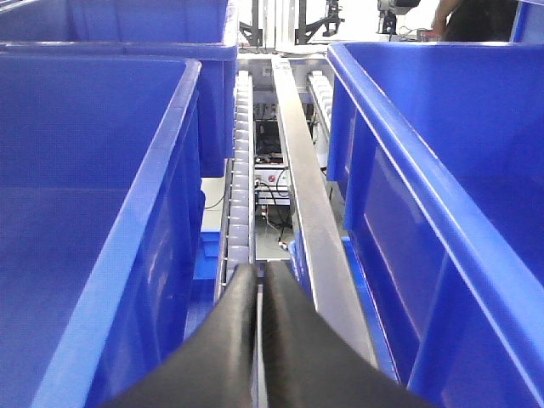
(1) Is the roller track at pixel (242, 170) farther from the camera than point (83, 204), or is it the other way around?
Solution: the roller track at pixel (242, 170)
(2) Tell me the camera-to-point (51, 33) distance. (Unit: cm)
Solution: 77.9 centimetres
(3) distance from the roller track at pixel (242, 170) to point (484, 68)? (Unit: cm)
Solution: 32.0 centimetres
